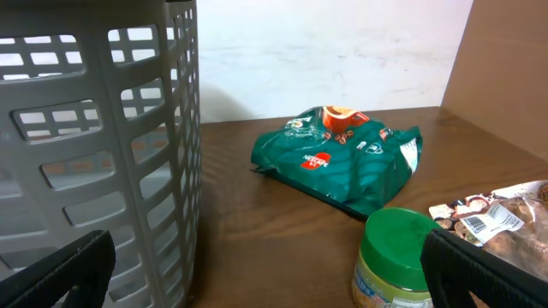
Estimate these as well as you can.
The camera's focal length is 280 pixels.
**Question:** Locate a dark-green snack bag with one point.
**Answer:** column 343, row 158

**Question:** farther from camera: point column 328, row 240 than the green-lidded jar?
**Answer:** Yes.

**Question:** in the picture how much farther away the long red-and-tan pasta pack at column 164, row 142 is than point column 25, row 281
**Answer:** This image doesn't seem to have a long red-and-tan pasta pack in it.

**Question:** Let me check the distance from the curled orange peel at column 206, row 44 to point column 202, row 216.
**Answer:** I can't tell, because I don't see any curled orange peel.

